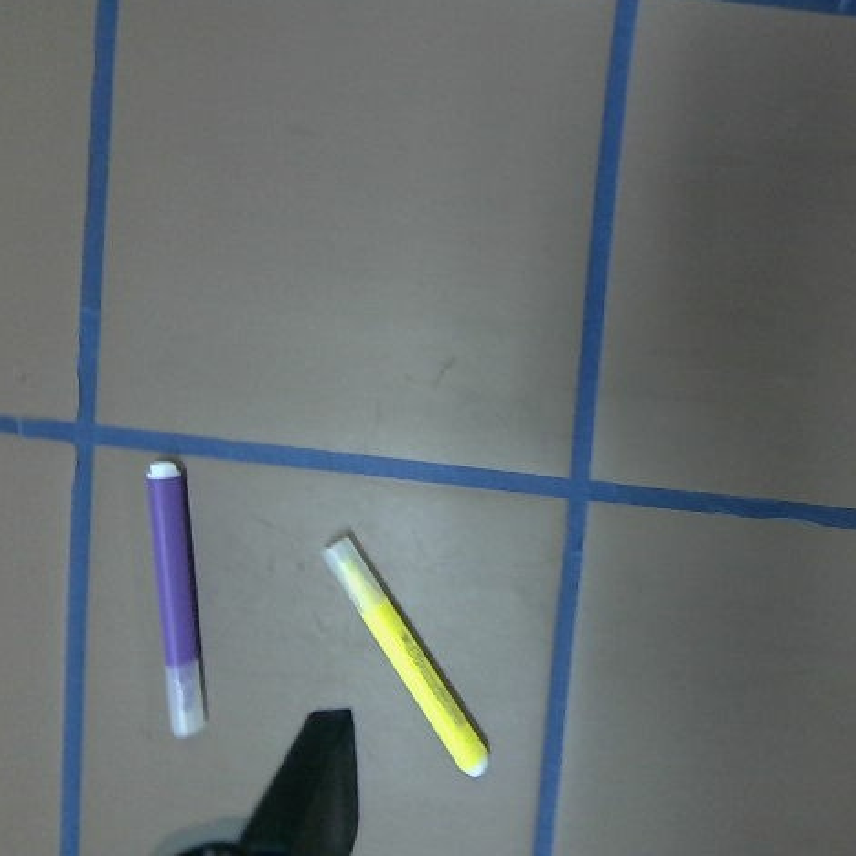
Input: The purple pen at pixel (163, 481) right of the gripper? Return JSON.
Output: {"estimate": false}
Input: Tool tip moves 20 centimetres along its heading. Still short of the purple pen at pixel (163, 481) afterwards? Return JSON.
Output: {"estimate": true}
